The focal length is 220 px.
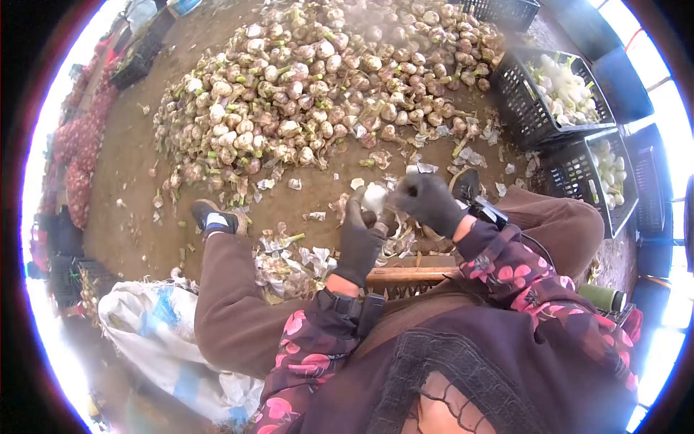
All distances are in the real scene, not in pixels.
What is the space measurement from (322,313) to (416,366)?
16.4 centimetres

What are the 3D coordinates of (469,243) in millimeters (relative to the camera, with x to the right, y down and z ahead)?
(165, 29, 316)

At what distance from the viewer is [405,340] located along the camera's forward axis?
20.6 centimetres

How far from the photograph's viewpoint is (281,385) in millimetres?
240

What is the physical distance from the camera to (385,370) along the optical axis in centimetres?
18.5

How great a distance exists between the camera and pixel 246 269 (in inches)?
19.46

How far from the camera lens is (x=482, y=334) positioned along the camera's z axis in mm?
166

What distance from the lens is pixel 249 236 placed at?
630mm

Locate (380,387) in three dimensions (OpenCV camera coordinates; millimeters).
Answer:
(17, 154, 169)

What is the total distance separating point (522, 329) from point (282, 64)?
31.91 inches

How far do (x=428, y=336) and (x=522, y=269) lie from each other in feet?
0.633

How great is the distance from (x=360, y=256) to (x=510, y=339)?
0.231 meters

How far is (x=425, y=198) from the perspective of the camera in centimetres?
32.2

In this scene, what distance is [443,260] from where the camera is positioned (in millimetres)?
603

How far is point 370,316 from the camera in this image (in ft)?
1.066

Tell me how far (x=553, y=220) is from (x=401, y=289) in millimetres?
358

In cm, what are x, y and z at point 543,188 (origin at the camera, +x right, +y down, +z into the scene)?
(67.1, -13.3, 61.8)
